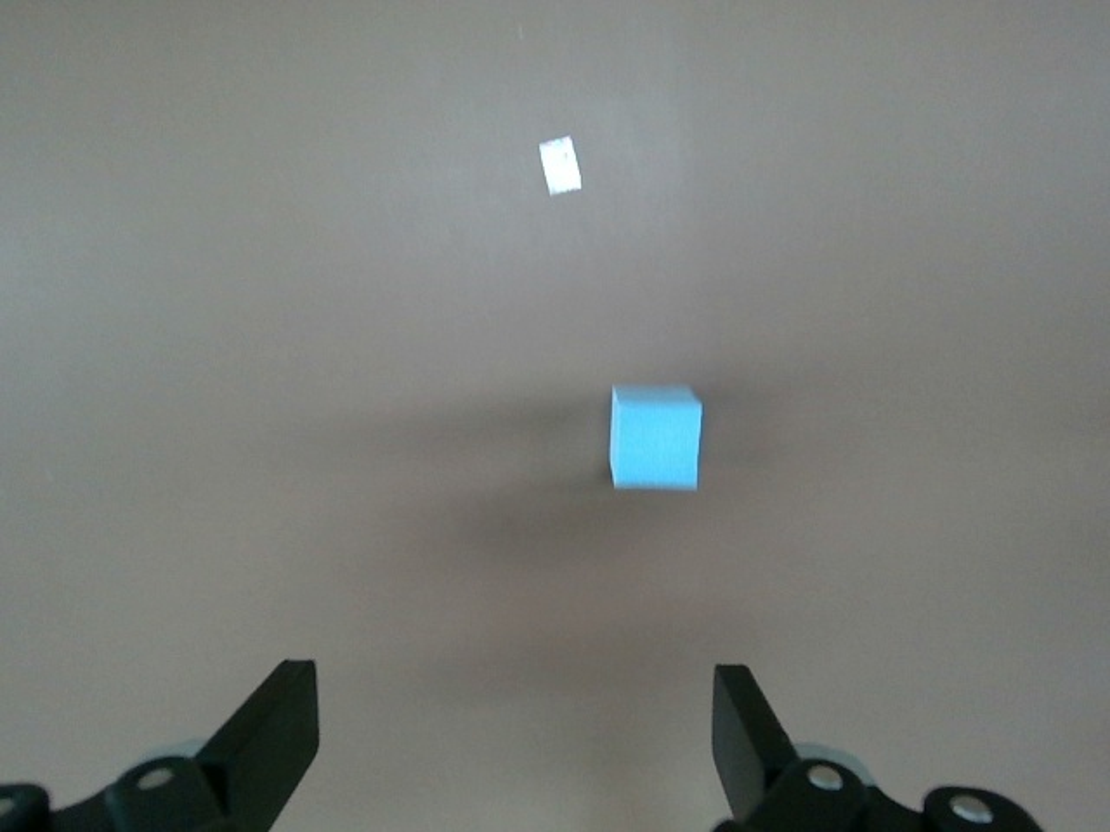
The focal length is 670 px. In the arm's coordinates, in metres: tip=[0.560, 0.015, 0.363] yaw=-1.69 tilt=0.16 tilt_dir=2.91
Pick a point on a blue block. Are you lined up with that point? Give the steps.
Blue block: at (656, 420)
Going straight down, the gripper lands at: (555, 389)
Error right in the picture ≈ 0.071 m
Error up in the picture ≈ -0.013 m
Picture right, in the arm's axes = (cos(yaw), sin(yaw)) = (cos(-1.69), sin(-1.69)) = (-0.119, -0.993)
Picture up, in the arm's axes = (-sin(yaw), cos(yaw)) = (0.993, -0.119)
Move = error right × picture right + error up × picture up = 0.071 × (-0.119, -0.993) + (-0.013) × (0.993, -0.119) = (-0.021, -0.069) m
New position = tip + move = (0.560, 0.015) + (-0.021, -0.069) = (0.539, -0.054) m
Length of the move = √((-0.021)² + (-0.069)²) = 0.072 m
Lined up (within 0.02 m)? 0.072 ≥ 0.02, so no
